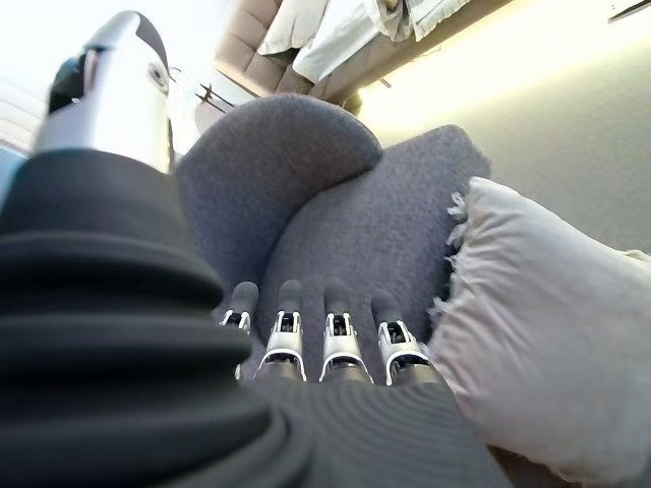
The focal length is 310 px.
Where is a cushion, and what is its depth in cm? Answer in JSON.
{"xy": [541, 341], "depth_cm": 40.6}
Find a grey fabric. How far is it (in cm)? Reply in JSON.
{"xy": [373, 231], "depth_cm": 60.0}
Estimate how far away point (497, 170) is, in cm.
90.6
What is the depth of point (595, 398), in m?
0.40
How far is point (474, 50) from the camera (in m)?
1.19
